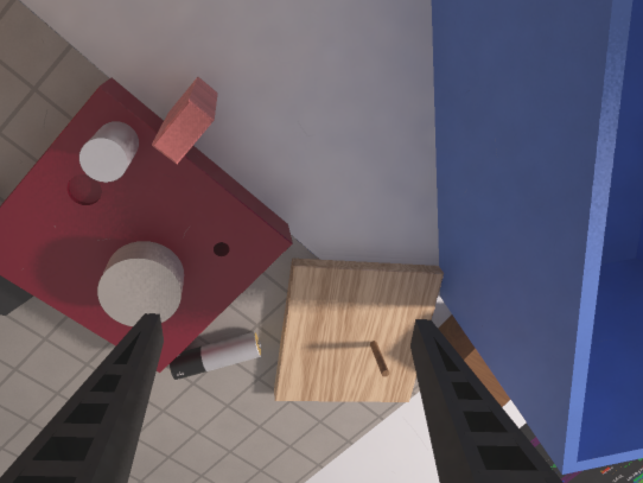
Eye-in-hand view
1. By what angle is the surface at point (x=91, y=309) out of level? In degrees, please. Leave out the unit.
0
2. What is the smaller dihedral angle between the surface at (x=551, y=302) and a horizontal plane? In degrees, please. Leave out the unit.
90
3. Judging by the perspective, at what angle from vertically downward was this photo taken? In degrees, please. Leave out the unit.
29
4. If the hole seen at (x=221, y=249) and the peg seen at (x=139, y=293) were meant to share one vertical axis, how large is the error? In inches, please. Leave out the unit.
1.5
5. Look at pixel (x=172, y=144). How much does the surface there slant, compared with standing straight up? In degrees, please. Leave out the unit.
90
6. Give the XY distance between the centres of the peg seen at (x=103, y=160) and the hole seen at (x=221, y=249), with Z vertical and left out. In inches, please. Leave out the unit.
2.7
